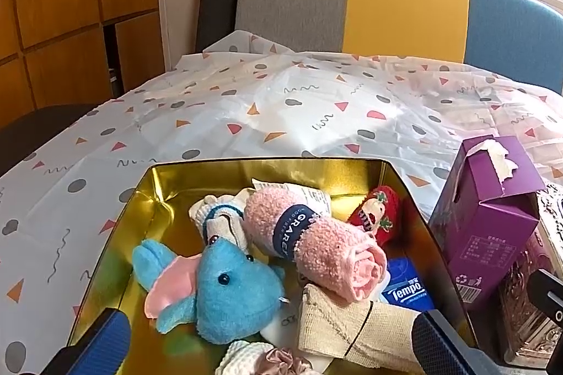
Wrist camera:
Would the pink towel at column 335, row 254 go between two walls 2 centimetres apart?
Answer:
No
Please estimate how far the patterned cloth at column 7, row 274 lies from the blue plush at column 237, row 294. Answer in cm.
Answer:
28.7 centimetres
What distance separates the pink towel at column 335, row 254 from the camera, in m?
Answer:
0.195 metres
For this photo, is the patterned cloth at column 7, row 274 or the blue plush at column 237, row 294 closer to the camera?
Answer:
The blue plush
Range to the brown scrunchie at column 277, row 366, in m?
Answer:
0.189 metres
